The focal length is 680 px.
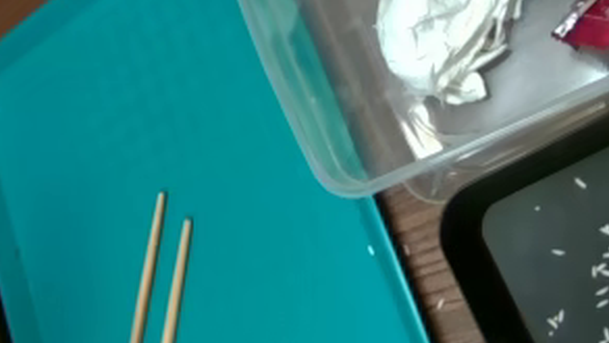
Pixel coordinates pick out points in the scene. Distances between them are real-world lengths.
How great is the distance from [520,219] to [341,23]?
0.483 ft

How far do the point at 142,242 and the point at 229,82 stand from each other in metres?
0.125

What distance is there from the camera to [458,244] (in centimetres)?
34.6

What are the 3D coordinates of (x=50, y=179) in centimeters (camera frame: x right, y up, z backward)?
(-18.7, -0.6, -50.3)

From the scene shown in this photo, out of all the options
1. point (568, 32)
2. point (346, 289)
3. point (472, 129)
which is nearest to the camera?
point (568, 32)

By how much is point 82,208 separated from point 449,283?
27.1 cm

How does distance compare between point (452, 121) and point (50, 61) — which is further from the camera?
point (50, 61)

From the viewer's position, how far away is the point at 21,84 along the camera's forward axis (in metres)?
0.521

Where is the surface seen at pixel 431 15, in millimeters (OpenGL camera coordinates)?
(61, 74, -319)

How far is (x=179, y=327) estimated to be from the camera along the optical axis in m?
0.441

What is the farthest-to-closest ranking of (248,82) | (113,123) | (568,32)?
(113,123), (248,82), (568,32)

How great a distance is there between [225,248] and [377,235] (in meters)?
0.104

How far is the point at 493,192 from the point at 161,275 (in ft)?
0.742

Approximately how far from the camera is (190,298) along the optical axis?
0.438 metres

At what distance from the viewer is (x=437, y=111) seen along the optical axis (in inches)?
13.93

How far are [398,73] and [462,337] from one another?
0.141m

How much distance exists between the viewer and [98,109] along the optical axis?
0.482m

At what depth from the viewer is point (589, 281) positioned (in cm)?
32.2

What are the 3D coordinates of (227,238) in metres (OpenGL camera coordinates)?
(-0.048, -0.041, -0.425)

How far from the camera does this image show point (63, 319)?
1.614ft

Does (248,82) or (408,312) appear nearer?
(408,312)

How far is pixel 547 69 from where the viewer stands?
32.7 centimetres

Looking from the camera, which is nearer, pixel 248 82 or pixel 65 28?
pixel 248 82
